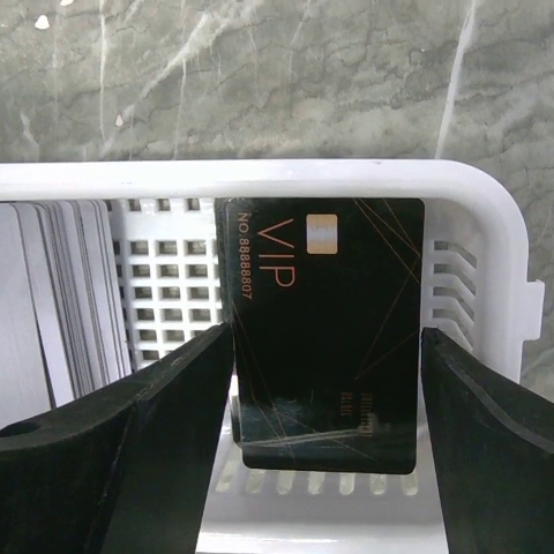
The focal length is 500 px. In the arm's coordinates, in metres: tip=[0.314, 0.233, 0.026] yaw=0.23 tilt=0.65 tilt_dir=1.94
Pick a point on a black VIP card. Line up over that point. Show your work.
Black VIP card: pixel (321, 254)
Going straight down, the gripper lands at: (323, 337)
Error right in the image ≈ 0.002 m
Error up in the image ≈ 0.027 m
Image right, in the arm's axes = (cos(yaw), sin(yaw)) = (cos(0.23), sin(0.23)) = (0.974, 0.228)
Image up, in the arm's axes = (-sin(yaw), cos(yaw)) = (-0.228, 0.974)
Move = error right × image right + error up × image up = 0.002 × (0.974, 0.228) + 0.027 × (-0.228, 0.974) = (-0.004, 0.027) m
New position = tip + move = (0.314, 0.233) + (-0.004, 0.027) = (0.310, 0.260) m
Distance to move = √((-0.004)² + 0.027²) = 0.027 m
Lined up to begin with (within 0.02 m)? 0.027 ≥ 0.02, so no
